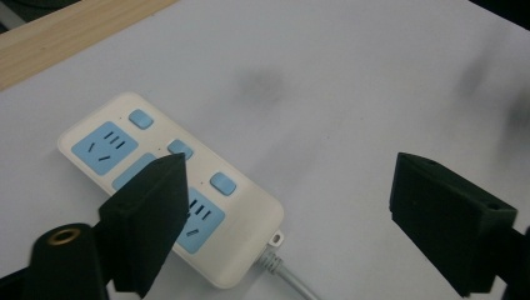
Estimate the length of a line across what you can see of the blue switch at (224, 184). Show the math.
Physical span: about 1.9 cm
Opposite edges: (214, 175), (232, 192)
Span in the image = sqrt((232 - 214)^2 + (192 - 175)^2) = 25 px
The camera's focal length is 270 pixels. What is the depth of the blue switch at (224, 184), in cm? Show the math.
Distance from the camera = focal length * physical span / span in the image = 270 * 1.9 / 25 = 20.5 cm
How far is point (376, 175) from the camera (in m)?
0.26
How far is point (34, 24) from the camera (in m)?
0.31
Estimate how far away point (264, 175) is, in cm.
23.8
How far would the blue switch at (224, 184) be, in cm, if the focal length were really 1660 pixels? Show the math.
Distance from the camera = focal length * physical span / span in the image = 1660 * 1.9 / 25 = 126.2 cm
